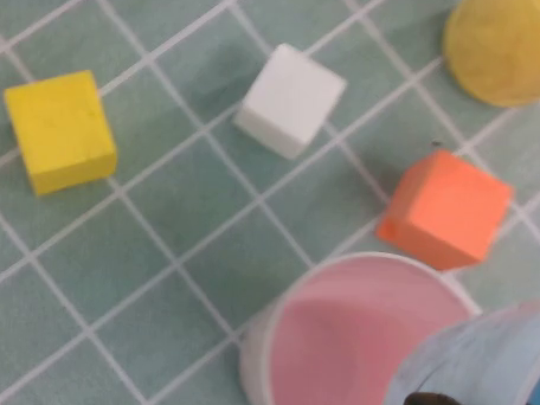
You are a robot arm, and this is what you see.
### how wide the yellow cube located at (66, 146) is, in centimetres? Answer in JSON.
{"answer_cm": 3.6}

